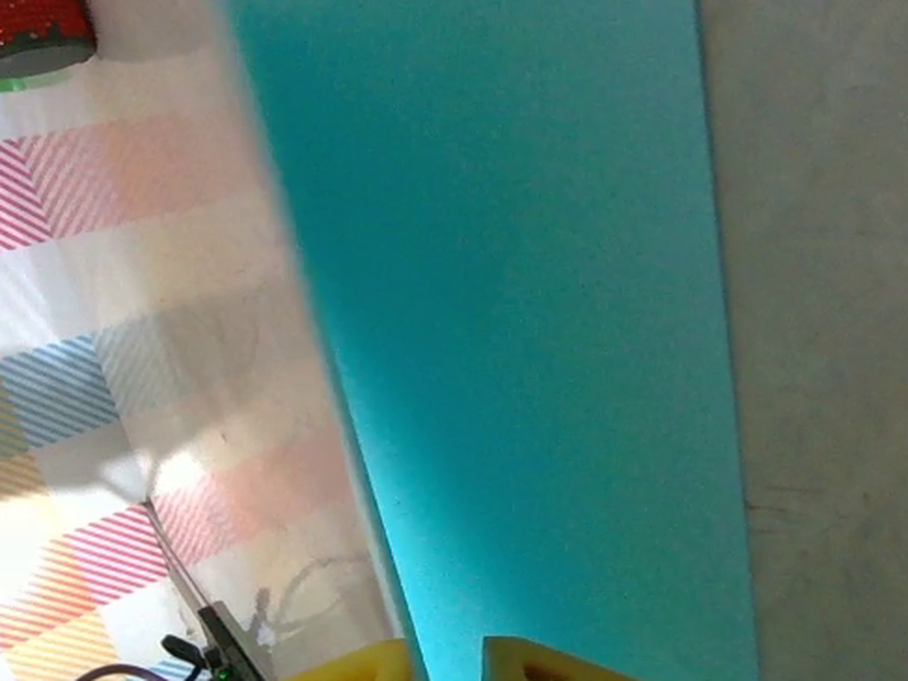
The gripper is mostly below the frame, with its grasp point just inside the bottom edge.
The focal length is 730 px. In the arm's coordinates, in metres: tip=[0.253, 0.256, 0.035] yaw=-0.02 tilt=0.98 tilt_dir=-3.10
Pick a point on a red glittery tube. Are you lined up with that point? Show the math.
Red glittery tube: at (12, 2)
Where the gripper would land if lowered straight down: (592, 597)
Offset right in the image ~ -0.226 m
Offset up in the image ~ 0.078 m
Image right, in the arm's axes = (cos(yaw), sin(yaw)) = (cos(-0.02), sin(-0.02)) = (1.000, -0.020)
Image up, in the arm's axes = (-sin(yaw), cos(yaw)) = (0.020, 1.000)
Move = offset right * image right + offset up * image up = -0.226 * (1.000, -0.020) + 0.078 * (0.020, 1.000) = (-0.224, 0.083) m
New position = tip + move = (0.253, 0.256) + (-0.224, 0.083) = (0.029, 0.339) m
Length of the move = sqrt((-0.224)**2 + 0.083**2) = 0.239 m
Lined up (within 0.02 m)? 0.239 >= 0.02, so no
